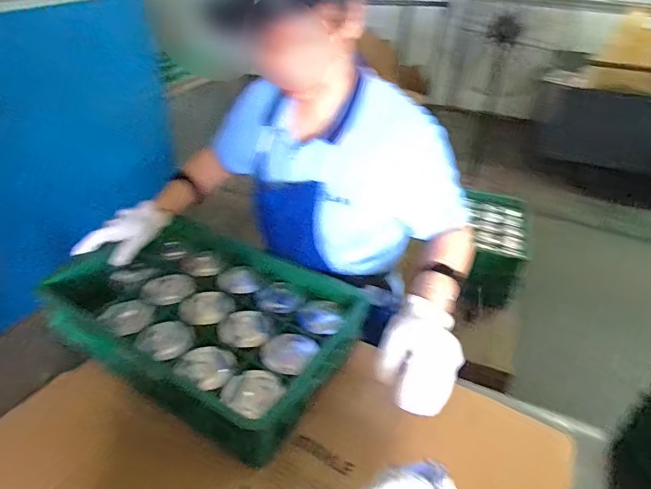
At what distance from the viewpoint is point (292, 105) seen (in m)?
0.759

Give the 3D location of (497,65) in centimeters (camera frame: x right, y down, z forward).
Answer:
(91.8, -95.6, 234.7)

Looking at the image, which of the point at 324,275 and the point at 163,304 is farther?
the point at 324,275

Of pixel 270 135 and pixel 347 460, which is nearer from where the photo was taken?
pixel 347 460

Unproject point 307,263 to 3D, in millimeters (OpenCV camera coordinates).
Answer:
(-35, 36, 840)

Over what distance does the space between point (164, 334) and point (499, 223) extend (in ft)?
5.602

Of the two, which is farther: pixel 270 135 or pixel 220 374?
pixel 270 135

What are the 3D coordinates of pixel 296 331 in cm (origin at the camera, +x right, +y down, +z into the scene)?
(-4.9, 14.6, 74.2)

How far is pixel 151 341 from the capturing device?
0.715m

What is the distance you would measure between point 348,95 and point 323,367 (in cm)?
44.2

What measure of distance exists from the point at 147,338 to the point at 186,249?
0.891 feet

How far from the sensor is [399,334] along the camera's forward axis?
0.665 metres

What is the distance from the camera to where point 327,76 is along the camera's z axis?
2.362 ft

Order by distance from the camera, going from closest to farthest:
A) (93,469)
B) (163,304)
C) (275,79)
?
(93,469), (275,79), (163,304)

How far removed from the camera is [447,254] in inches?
30.63

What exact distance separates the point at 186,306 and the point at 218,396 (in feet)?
0.658

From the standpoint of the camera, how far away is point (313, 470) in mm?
609

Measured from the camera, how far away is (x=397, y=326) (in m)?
0.672

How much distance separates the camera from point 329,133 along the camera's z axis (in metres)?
0.759

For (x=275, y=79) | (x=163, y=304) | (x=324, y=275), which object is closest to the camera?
(x=275, y=79)

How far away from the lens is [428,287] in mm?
743

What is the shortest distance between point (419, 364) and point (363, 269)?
25.4 cm

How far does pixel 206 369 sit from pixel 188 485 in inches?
6.11
